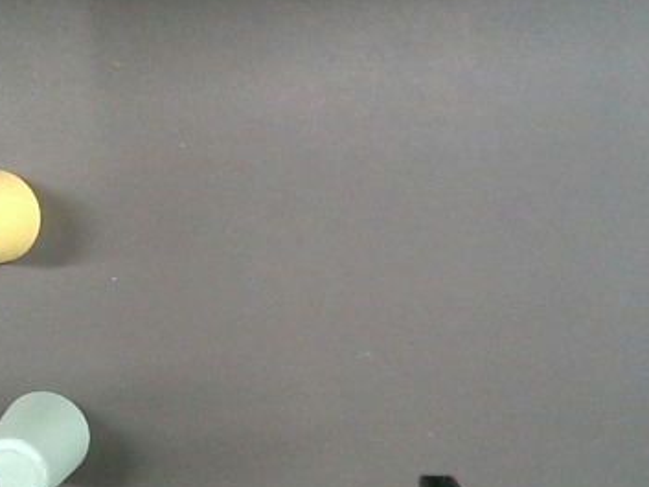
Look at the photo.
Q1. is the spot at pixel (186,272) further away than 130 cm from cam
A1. No.

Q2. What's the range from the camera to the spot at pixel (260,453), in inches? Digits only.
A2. 23.4

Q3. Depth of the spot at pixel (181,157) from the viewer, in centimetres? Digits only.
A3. 56.2

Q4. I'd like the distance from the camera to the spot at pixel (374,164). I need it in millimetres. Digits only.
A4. 577

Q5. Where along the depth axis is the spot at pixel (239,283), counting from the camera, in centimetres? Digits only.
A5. 57.7

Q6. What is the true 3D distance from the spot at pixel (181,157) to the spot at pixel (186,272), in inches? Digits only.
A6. 3.7

